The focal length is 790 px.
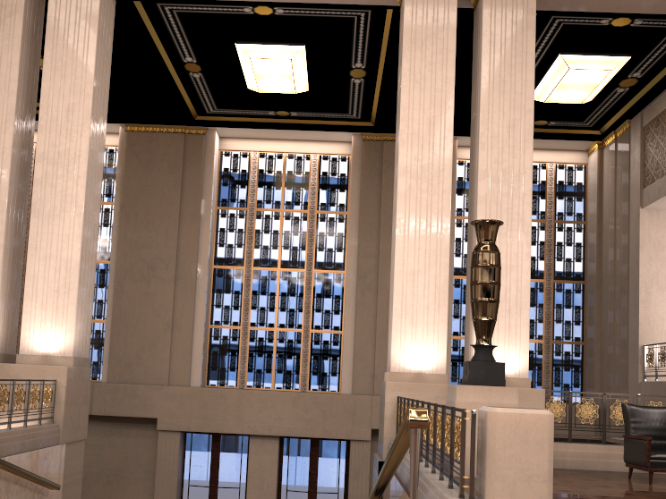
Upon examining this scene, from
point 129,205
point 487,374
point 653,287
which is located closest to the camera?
point 487,374

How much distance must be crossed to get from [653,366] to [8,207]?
1110 centimetres

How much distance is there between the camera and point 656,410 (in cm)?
886

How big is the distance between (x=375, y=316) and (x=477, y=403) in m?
8.52

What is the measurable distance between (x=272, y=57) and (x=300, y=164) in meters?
4.63

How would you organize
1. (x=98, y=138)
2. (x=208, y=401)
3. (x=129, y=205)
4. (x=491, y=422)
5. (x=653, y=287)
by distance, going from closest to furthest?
(x=491, y=422) < (x=98, y=138) < (x=653, y=287) < (x=208, y=401) < (x=129, y=205)

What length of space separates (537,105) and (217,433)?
9.31 metres

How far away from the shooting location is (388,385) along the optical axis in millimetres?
9604

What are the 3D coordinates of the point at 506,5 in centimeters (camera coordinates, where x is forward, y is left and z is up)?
(1073, -228, 320)

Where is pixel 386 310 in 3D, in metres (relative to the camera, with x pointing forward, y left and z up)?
(16.74, -1.13, -1.31)

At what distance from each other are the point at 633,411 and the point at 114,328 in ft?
36.9

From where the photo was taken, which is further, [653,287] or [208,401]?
[208,401]

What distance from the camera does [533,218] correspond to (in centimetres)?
1775

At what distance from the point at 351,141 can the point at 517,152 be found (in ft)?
26.1

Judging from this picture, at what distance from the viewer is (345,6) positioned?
11.7 m

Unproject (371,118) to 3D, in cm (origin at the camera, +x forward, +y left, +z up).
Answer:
(1687, -81, 274)

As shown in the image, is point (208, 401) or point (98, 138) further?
point (208, 401)

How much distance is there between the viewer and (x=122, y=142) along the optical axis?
17.4 metres

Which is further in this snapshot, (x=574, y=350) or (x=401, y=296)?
(x=574, y=350)

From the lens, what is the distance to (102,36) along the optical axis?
35.7 ft

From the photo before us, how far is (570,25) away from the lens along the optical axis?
40.7 feet

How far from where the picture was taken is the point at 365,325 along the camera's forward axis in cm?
1674

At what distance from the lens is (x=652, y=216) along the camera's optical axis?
15121mm
